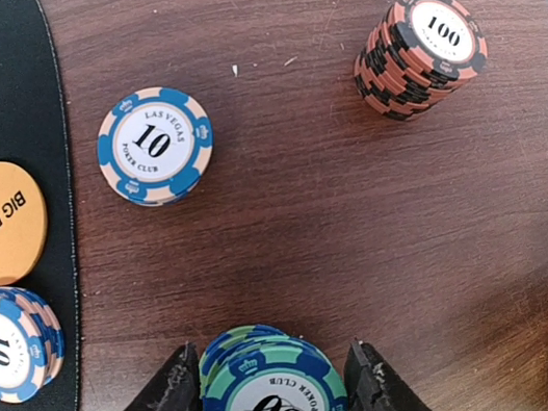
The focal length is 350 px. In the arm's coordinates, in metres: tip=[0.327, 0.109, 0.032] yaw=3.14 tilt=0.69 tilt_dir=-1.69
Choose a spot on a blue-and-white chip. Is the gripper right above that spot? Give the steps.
Blue-and-white chip: pixel (155, 136)
Going straight down, the gripper lands at: (275, 362)
Error right in the picture ~ -0.039 m
Error up in the picture ~ 0.070 m
Picture right, in the arm's axes = (cos(yaw), sin(yaw)) = (cos(3.14), sin(3.14)) = (-1.000, 0.002)
Picture up, in the arm's axes = (-sin(yaw), cos(yaw)) = (-0.002, -1.000)
Move = error right * picture right + error up * picture up = -0.039 * (-1.000, 0.002) + 0.070 * (-0.002, -1.000) = (0.039, -0.070) m
New position = tip + move = (0.327, 0.109) + (0.039, -0.070) = (0.366, 0.039) m
Distance to move = sqrt(0.039**2 + (-0.070)**2) = 0.080 m
Lined up (within 0.02 m)? 0.080 >= 0.02, so no
